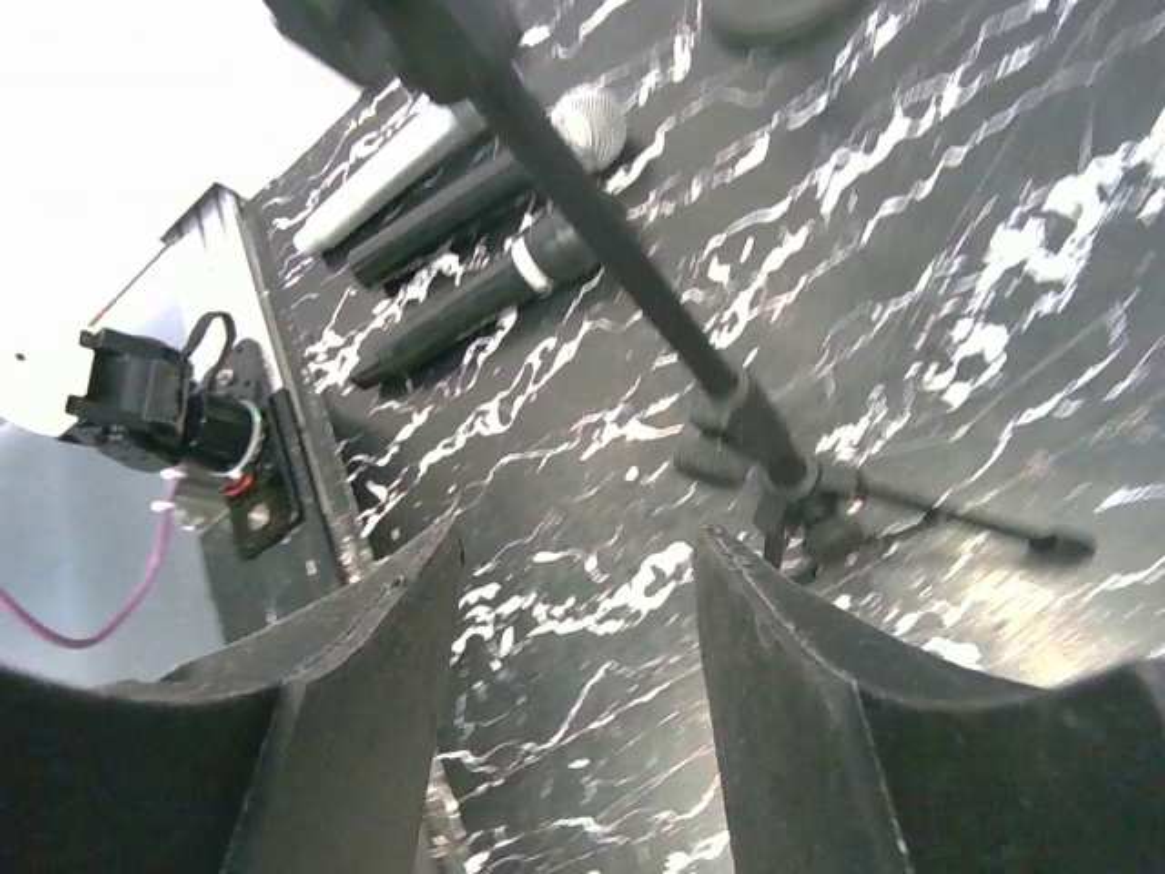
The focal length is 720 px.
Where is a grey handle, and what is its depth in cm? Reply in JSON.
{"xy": [392, 173], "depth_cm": 56.5}
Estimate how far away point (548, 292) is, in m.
0.486
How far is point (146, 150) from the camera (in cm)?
67.5
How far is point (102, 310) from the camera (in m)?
0.790
